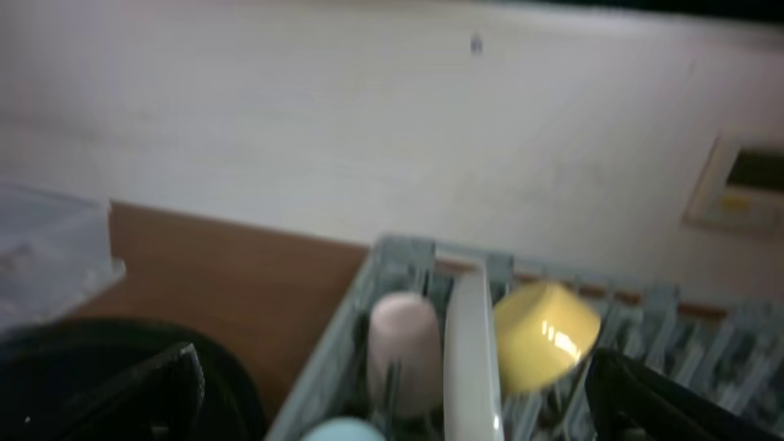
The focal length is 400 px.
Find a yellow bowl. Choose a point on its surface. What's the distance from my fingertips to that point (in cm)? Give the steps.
Where the fingertips would meet: pixel (387, 365), depth ~ 9.5 cm
Yellow bowl: pixel (548, 324), depth ~ 33.5 cm
Ahead = object depth - fingertip depth = 33.5 - 9.5 = 24.0 cm
Right of the fingertips ~ 13.5 cm
Down from the fingertips ~ 5.4 cm
Straight-line distance = sqrt(ahead**2 + right**2 + down**2) = sqrt(24.0**2 + 13.5**2 + 5.4**2) = 28.1 cm
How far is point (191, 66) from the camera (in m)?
0.627
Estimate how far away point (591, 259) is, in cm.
61.8
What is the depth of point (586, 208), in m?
0.592
